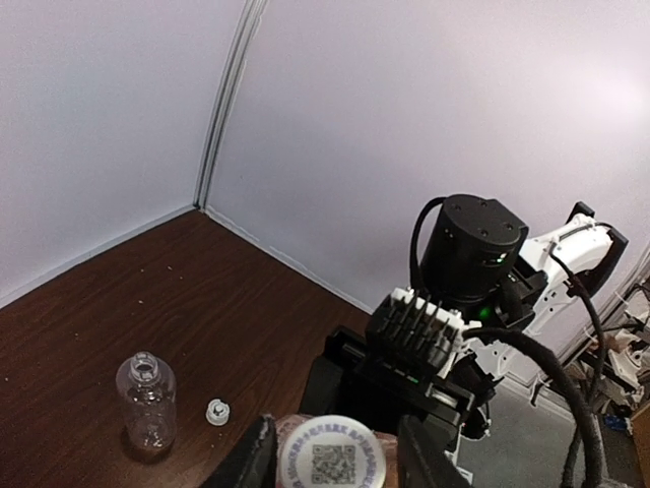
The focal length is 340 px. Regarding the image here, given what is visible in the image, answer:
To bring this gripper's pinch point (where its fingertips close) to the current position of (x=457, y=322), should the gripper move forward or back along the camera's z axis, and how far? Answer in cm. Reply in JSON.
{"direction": "forward", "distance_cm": 4.4}

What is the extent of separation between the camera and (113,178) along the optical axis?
57.7cm

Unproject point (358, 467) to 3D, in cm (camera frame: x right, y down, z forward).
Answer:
(0.6, 5.3, 7.4)

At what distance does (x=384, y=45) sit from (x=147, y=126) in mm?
504

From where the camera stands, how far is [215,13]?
22.49 inches

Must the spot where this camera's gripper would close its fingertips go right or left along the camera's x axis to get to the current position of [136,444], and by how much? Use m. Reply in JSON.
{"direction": "left", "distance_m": 0.261}

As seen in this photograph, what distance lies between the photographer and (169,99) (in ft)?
1.995

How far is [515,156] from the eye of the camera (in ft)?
1.889

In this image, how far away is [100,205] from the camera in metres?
0.575

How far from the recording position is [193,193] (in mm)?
864

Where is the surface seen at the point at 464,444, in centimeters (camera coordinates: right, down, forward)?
(24.5, 35.7, 54.3)

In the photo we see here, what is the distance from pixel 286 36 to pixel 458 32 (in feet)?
1.207

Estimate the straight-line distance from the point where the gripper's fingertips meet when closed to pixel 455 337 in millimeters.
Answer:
68

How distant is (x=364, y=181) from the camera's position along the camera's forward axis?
71.8 centimetres

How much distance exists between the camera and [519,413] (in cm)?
65.3

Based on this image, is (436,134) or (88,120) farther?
(436,134)

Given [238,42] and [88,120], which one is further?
[238,42]

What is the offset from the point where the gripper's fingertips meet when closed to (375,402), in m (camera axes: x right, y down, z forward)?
(0.023, 0.032, 0.090)

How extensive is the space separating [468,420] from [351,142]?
0.621 meters

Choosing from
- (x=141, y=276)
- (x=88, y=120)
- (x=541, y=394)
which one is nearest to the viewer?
(x=88, y=120)

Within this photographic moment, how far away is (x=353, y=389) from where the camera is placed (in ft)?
0.621

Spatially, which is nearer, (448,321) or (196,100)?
(448,321)

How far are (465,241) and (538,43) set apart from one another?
0.560 metres

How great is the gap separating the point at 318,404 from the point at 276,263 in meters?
0.634

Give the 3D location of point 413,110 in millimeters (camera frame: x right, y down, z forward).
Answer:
(157, -282, 621)

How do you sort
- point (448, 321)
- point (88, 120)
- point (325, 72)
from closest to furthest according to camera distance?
point (448, 321) < point (88, 120) < point (325, 72)

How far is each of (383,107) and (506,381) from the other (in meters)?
0.690
